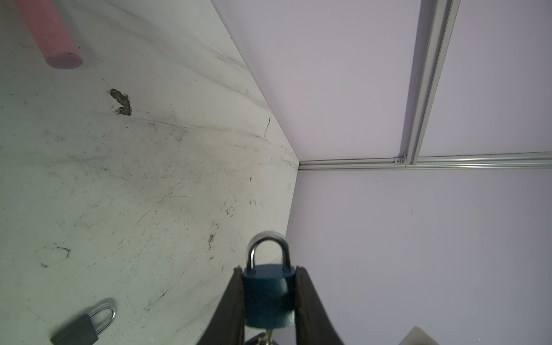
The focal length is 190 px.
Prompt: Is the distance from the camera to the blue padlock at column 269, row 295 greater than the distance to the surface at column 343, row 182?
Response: No

